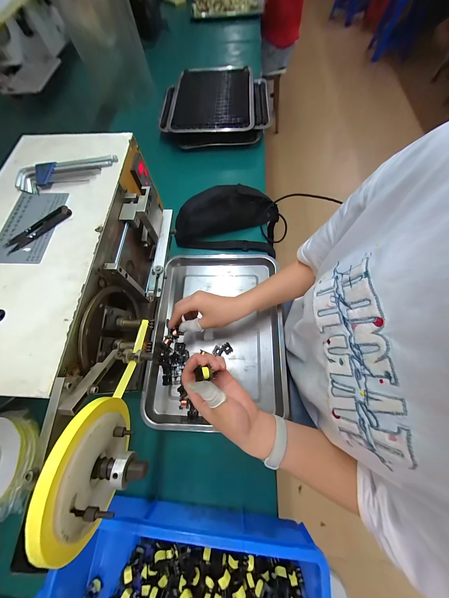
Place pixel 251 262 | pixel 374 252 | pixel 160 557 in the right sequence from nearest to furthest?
pixel 374 252 < pixel 160 557 < pixel 251 262

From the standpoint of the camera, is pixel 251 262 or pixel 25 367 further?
pixel 251 262

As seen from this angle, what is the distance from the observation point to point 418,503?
20.2cm

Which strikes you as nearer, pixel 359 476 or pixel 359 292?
pixel 359 292

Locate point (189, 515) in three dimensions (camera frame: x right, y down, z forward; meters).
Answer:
(-0.056, 0.348, 0.334)

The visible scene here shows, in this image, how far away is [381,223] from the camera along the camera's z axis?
8.92 inches

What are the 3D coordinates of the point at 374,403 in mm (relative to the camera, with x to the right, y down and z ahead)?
(155, 108, 215)

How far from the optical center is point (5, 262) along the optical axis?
0.282 meters

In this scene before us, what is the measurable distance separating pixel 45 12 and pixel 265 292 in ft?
4.865

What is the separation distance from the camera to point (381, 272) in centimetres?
21.8

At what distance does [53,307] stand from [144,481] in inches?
13.71

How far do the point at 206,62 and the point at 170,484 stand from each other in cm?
172.6

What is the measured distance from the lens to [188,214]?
539mm

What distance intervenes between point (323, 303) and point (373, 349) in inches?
3.25

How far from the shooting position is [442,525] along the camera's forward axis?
0.605ft

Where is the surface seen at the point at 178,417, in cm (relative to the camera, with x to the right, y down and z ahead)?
(-9.2, 23.9, 41.7)

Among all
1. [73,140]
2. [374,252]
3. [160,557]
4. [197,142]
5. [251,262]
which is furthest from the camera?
[197,142]

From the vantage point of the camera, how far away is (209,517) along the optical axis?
1.098ft

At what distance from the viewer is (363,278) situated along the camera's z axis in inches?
9.21

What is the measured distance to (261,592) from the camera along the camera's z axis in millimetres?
269

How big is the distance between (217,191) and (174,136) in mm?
335

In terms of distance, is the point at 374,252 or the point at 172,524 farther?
the point at 172,524

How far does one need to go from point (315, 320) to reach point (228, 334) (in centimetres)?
24.2
